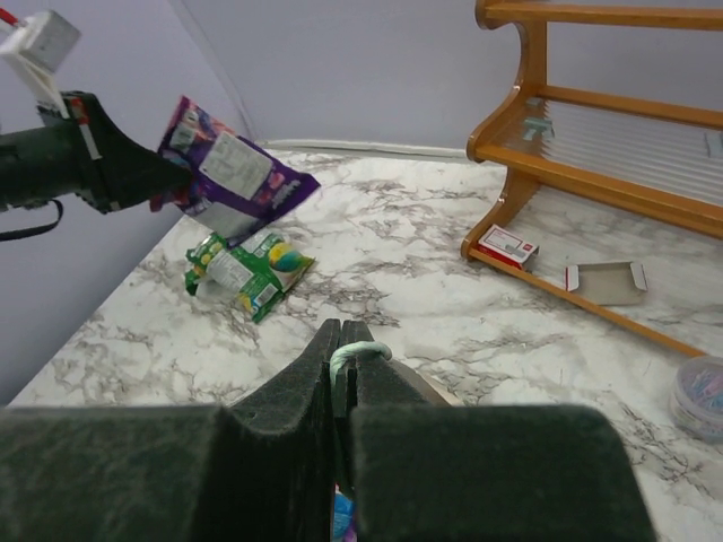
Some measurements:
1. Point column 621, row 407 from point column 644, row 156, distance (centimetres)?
approx 24.7 centimetres
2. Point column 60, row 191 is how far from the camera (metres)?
0.367 metres or so.
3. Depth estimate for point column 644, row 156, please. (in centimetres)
The depth is 42.9 centimetres.
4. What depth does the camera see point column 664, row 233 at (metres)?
I'd say 0.542 metres.
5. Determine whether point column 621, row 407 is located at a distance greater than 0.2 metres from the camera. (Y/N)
Y
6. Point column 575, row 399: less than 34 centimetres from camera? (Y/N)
N
